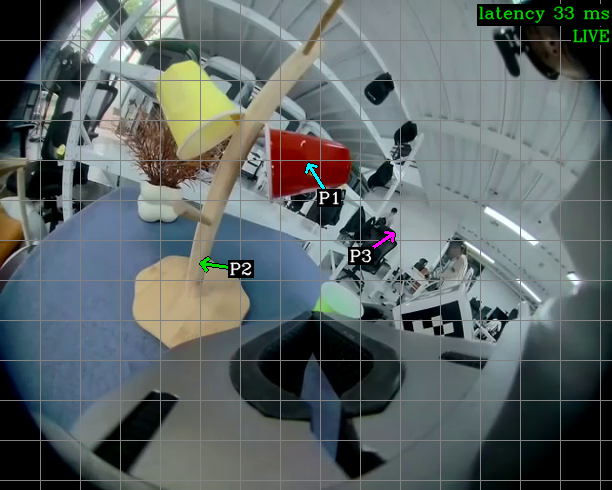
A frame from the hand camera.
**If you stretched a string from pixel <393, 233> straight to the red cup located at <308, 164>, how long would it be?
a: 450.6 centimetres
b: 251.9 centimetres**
b: 251.9 centimetres

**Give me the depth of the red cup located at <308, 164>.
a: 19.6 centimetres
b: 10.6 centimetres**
b: 10.6 centimetres

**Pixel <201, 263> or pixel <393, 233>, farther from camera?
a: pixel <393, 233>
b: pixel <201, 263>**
a: pixel <393, 233>

